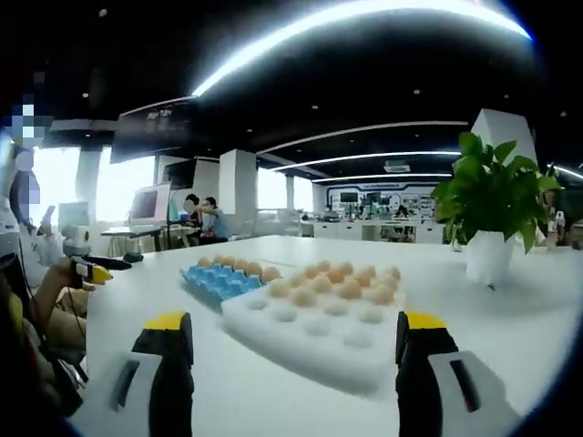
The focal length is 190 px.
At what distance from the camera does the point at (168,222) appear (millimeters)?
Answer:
1844 millimeters.
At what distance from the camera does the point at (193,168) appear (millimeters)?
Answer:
1895 millimeters.
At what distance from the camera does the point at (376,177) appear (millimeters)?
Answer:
5409 millimeters.
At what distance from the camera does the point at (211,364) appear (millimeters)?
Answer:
164 millimeters.
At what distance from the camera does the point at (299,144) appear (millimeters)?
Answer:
4457 millimeters.
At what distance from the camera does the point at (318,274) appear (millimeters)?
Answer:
381 millimeters.
